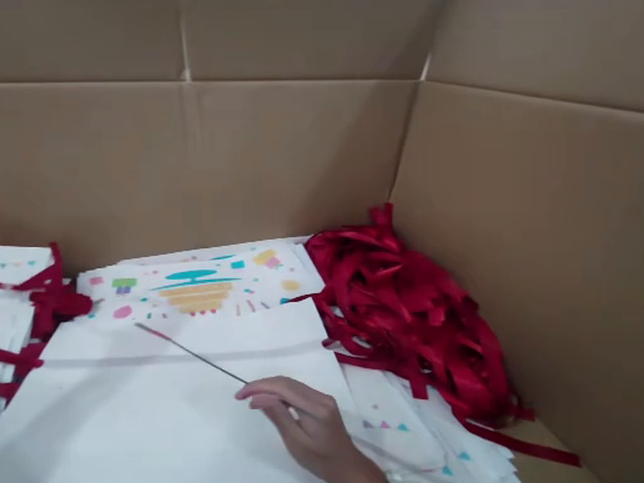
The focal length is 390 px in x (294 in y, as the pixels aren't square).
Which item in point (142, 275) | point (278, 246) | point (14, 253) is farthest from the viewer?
point (278, 246)

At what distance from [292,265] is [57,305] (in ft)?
1.32

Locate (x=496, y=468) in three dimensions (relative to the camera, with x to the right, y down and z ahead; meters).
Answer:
(0.188, 0.333, 0.445)

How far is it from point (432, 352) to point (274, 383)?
296mm

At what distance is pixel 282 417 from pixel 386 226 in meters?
0.56

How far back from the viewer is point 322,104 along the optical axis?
2.048ft

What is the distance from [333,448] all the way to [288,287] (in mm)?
398

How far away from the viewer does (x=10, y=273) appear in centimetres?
52.4

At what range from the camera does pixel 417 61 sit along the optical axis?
627 millimetres

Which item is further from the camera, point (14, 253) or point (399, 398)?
point (14, 253)

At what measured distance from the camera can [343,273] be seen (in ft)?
2.16

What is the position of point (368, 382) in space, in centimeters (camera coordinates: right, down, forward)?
(5.6, 23.9, 49.5)

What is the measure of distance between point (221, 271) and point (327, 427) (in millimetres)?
478

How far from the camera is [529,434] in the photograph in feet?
1.67

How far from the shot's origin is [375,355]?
55.0 centimetres

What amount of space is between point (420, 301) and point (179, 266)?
0.43 meters

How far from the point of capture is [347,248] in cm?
68.8

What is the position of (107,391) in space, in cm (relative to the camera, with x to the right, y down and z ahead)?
(-26.2, 24.5, 42.6)

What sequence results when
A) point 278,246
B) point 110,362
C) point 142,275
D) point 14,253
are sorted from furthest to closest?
point 278,246, point 142,275, point 14,253, point 110,362

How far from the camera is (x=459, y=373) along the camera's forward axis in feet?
1.66

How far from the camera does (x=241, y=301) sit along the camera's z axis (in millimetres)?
645

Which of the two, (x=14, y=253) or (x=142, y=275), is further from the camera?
(x=142, y=275)
